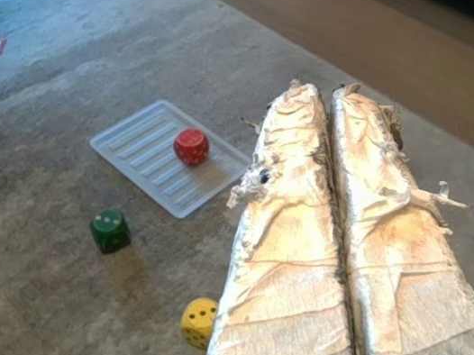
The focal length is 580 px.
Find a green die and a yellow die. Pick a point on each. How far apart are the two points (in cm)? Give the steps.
Green die: pixel (107, 224), depth ≈ 89.4 cm
Yellow die: pixel (199, 312), depth ≈ 79.1 cm
Offset across the image ≈ 18.8 cm
Depth offset = 89.4 - 79.1 = 10.3 cm
Straight-line distance = √(offset across the image² + depth offset²) = √(18.8² + 10.3²) = 21.4 cm
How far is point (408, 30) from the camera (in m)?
1.442
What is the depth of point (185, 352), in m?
0.802
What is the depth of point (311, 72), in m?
1.284
